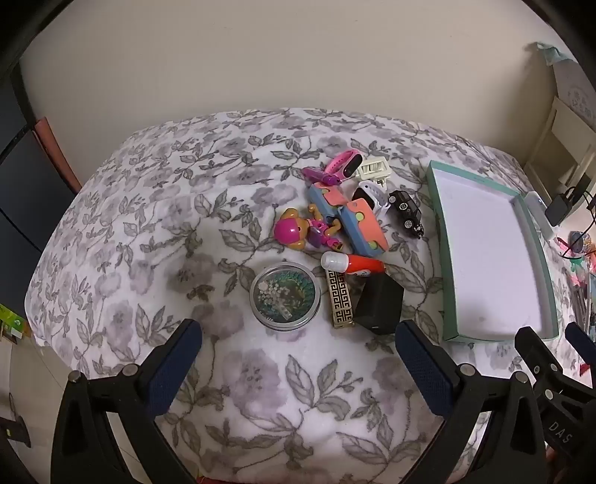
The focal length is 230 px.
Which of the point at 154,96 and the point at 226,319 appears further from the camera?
the point at 154,96

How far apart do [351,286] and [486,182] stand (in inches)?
13.53

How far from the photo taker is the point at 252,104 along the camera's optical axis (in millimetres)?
517

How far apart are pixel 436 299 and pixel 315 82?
535 millimetres

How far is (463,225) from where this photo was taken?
0.28m

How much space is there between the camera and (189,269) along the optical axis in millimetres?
273

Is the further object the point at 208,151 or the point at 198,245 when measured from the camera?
the point at 208,151

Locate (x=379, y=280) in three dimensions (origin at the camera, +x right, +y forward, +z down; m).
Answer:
(0.079, 0.211, 0.023)

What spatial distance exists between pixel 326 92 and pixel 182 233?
0.47 metres

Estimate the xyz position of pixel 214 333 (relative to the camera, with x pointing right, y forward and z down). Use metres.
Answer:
(-0.091, 0.229, 0.084)

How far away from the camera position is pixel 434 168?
32.6 centimetres

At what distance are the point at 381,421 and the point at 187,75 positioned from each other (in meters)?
0.83

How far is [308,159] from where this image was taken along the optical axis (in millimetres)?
373

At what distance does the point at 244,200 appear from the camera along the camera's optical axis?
0.33 m

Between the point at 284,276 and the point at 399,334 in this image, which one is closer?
the point at 399,334

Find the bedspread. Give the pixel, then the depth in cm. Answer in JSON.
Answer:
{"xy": [261, 391], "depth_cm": 19.6}

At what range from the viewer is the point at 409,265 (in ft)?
0.85

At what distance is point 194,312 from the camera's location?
0.795 ft
